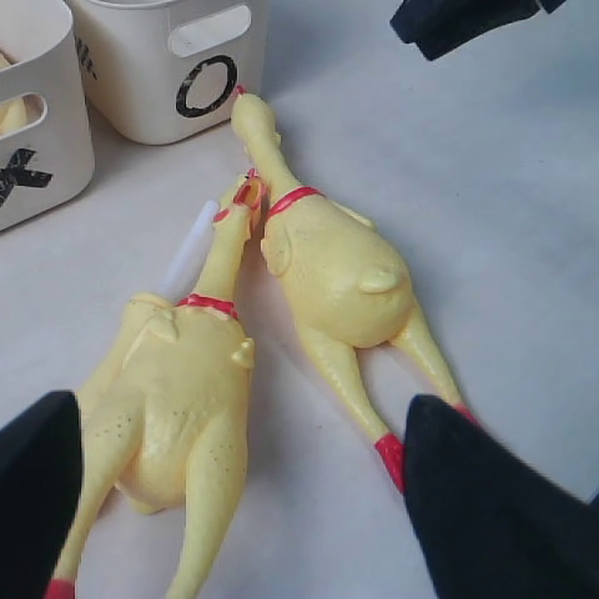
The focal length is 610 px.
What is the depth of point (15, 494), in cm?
8.8
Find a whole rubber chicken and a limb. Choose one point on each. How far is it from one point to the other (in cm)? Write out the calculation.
Whole rubber chicken: at (164, 402), depth ≈ 33.1 cm
Limb: at (220, 454), depth ≈ 32.1 cm
Gap in the image plane ≈ 3.9 cm
Depth gap = 33.1 − 32.1 = 1.0 cm
Straight-line distance = √(gap in the image plane² + depth gap²) = √(3.9² + 1.0²) = 4.0 cm
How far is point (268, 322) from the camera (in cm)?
45.6
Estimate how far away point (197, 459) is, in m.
0.319
